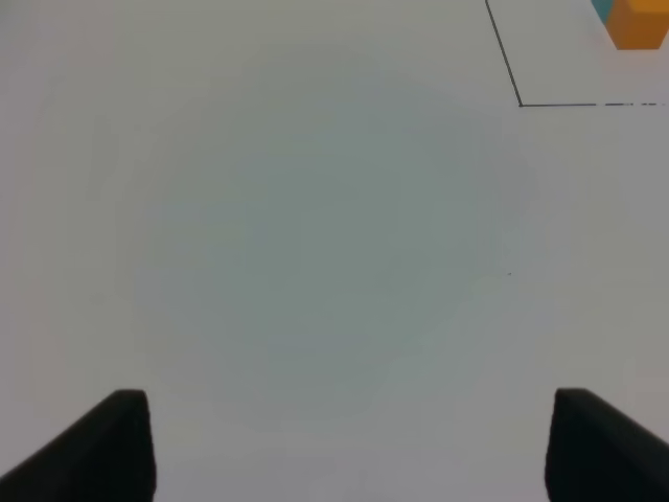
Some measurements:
Tell me the distance from the camera to the point at (164, 116). Measure in m.

About 0.509 metres

How far off is the point at (101, 466) from whoever took this picture (m)?

About 0.098 metres

Which one is closer to the lens, the point at (198, 303) or the point at (516, 154), in this image?

The point at (198, 303)

What depth would a depth sensor at the camera report for the point at (36, 209) (m)?

About 0.441 metres

How far away from the viewer does the point at (648, 452) sit (m)?

About 0.096 metres

Kindly provide the distance between the point at (36, 209) and the point at (164, 116). Measure in m.

About 0.125 metres

How far is the point at (108, 52) from me, looking through this camera (m)?

About 0.555 metres

In three-dimensional space, how far apart are the point at (108, 52) and the point at (198, 303) (m)?

About 0.281 metres

